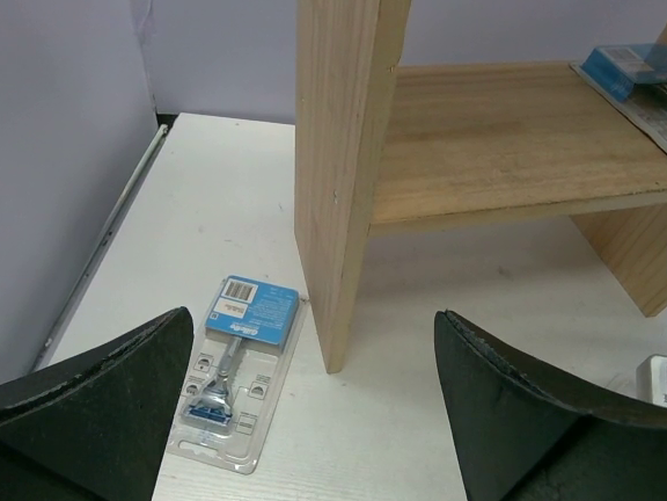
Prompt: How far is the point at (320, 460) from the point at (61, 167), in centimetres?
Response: 41.3 cm.

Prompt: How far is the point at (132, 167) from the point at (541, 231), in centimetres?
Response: 58.7 cm.

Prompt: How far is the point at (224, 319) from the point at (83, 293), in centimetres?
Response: 16.5 cm.

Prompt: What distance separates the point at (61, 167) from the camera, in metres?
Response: 0.499 m.

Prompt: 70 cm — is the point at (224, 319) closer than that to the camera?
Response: Yes.

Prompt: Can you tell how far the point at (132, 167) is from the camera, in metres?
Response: 0.669 m.

